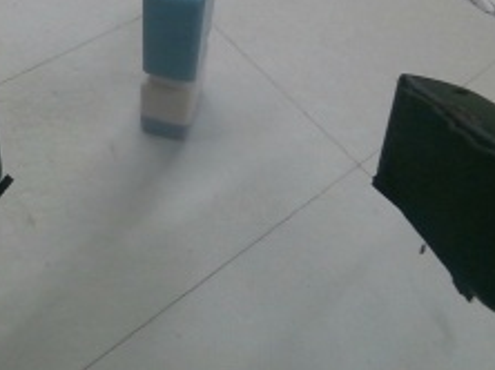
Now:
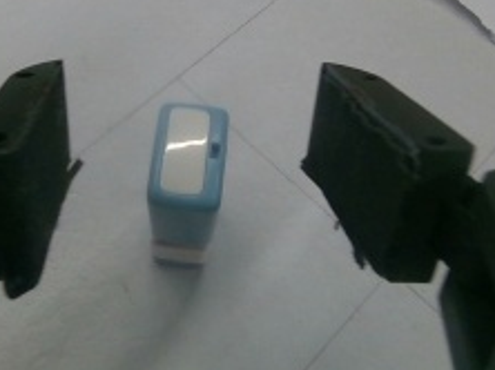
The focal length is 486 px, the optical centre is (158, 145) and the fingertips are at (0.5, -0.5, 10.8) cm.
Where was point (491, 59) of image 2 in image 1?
[470, 15]
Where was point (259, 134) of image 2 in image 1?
[252, 46]
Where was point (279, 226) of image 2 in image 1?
[265, 124]
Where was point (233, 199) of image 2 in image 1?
[220, 91]
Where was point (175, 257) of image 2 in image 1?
[161, 114]
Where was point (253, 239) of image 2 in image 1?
[236, 125]
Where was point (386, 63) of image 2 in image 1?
[375, 8]
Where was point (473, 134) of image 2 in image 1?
[448, 70]
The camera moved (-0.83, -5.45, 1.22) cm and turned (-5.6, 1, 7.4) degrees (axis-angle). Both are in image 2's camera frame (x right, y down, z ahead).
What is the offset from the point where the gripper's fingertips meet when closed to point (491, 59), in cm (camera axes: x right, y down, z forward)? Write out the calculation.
Same point in image 1: (470, 15)
Lens distortion: small
Without the rotation = (470, 15) rotated by (5.6, -1, -7.4) degrees = (446, -76)
Disparity in y = -76 - 59 = -135 px
Pixels from centre = -76 - 145 = -221 px
Depth = (focal length * move down - pixels from centre * move ahead) / disparity = (486 * (-5.45) - (-221) * 1.22) / (-135) = (-2648.7 - (-269.62)) / (-135) = -2379.08 / (-135) = 17.6 cm
Right of the camera: about 12.2 cm
Down from the camera: about -3.2 cm
From the fingertips = (right, down, depth) - fingertips = (12.2, -3.2, 17.6) - (0.5, -0.5, 10.8) = (11.7, -2.7, 6.8) cm
Between the fingers? no
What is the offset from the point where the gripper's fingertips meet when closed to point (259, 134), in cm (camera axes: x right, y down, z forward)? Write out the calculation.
Same point in image 1: (252, 46)
Lens distortion: small
Without the rotation = (252, 46) rotated by (5.6, -1, -7.4) degrees = (229, -15)
Disparity in y = -15 - 134 = -149 px
Pixels from centre = -15 - 145 = -160 px
Depth = (focal length * move down - pixels from centre * move ahead) / disparity = (486 * (-5.45) - (-160) * 1.22) / (-149) = (-2648.7 - (-195.2)) / (-149) = -2453.5 / (-149) = 16.5 cm
Right of the camera = (x - centre x) * depth / focal length = (259 - 158) * 16.5 / 486 = 3.4 cm
Down from the camera = (y - centre y) * depth / focal length = (134 - 145) * 16.5 / 486 = -0.4 cm
From the fingertips = (right, down, depth) - fingertips = (3.4, -0.4, 16.5) - (0.5, -0.5, 10.8) = (2.9, 0.1, 5.7) cm
Between the fingers? no
